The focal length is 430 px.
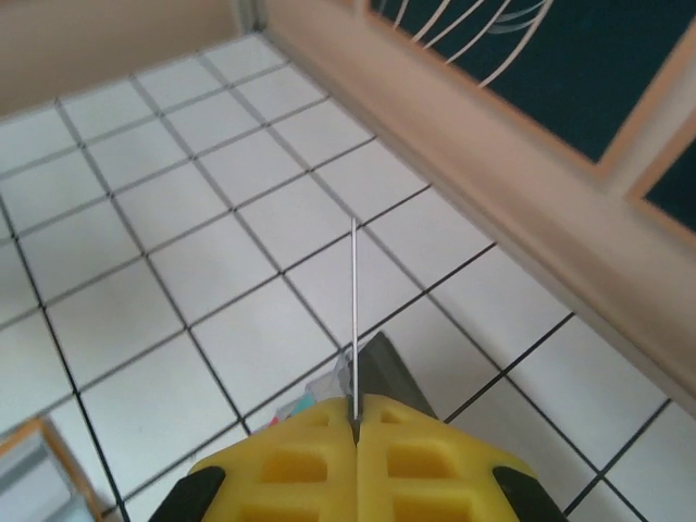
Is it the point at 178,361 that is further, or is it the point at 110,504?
the point at 178,361

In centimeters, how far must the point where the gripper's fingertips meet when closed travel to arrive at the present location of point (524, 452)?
29.6

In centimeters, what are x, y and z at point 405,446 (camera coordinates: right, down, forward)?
(0.9, 3.0, 7.0)

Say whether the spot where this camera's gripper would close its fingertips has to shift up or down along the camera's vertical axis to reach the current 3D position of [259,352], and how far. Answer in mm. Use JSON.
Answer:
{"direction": "down", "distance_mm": 42}

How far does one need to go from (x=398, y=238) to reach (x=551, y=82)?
19.3cm

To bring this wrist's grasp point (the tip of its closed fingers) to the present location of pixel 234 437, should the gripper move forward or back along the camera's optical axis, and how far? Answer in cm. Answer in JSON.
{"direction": "forward", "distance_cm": 24.3}

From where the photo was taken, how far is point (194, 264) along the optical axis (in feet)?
1.390

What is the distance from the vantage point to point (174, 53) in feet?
2.154

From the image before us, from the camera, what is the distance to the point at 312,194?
1.564 feet

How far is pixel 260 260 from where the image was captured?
0.428 m

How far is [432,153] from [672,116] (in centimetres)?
24.6

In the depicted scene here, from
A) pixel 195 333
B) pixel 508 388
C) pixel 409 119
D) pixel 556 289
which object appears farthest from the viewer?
pixel 409 119

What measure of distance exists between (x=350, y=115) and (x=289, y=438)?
0.529 meters

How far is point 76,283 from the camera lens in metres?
0.410

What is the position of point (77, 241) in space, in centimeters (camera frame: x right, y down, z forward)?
(-27.7, -2.4, 43.7)

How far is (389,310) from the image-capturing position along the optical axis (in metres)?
0.399

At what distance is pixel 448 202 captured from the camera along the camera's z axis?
47.2 centimetres

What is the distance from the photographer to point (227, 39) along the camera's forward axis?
0.696 metres

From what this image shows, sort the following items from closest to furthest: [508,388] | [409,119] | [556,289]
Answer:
[508,388] < [556,289] < [409,119]

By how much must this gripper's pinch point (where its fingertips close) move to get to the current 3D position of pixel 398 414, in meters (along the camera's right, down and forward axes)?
(0.008, -0.006, -0.012)

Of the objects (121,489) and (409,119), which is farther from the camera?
(409,119)

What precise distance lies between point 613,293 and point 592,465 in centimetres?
15.2

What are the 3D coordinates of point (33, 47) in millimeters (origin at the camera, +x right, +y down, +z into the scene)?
(-407, -282, 551)

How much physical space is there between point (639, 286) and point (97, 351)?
471mm

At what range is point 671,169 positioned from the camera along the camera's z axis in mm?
303
